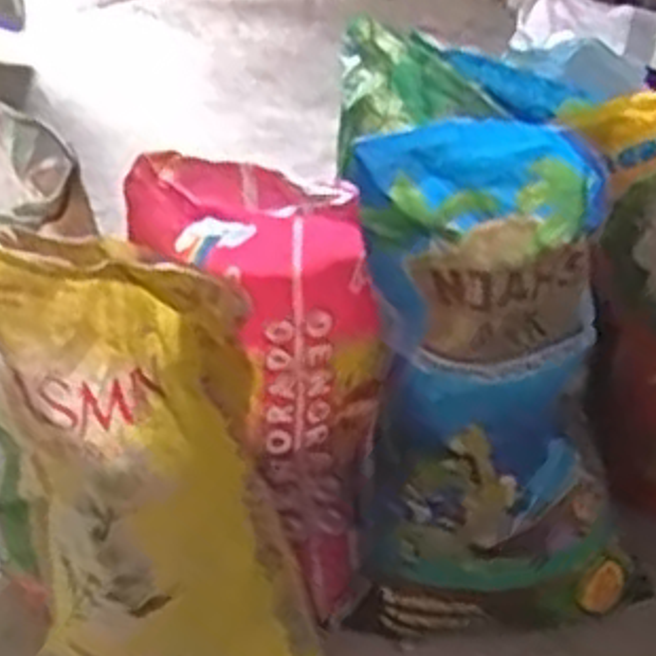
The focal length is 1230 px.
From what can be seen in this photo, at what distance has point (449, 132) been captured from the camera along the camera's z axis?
1.35 meters

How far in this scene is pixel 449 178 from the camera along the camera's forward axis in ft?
4.40

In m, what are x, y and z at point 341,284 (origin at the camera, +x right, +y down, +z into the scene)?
(0.018, -0.051, 1.520)

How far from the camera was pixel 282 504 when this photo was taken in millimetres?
1586

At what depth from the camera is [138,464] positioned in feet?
4.05

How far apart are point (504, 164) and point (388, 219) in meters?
0.15

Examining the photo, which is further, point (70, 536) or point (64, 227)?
point (64, 227)

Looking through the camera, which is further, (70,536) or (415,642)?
(415,642)

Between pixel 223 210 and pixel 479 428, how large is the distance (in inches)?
14.78

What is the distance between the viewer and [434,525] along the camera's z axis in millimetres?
1453

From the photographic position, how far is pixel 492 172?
4.361 ft

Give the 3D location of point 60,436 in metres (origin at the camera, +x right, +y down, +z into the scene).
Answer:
(-0.265, 0.109, 1.239)

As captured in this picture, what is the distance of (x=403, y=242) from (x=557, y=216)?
174mm

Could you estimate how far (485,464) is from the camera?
4.652 feet

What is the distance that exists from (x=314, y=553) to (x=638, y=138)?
26.96 inches

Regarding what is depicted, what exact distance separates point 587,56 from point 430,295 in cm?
58.5

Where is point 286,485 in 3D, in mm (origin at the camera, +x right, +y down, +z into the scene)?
(-53, 203, 1583)

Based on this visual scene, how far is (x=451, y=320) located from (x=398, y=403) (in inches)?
5.69

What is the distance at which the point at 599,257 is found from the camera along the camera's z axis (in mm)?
1773

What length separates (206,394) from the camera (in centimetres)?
133.9
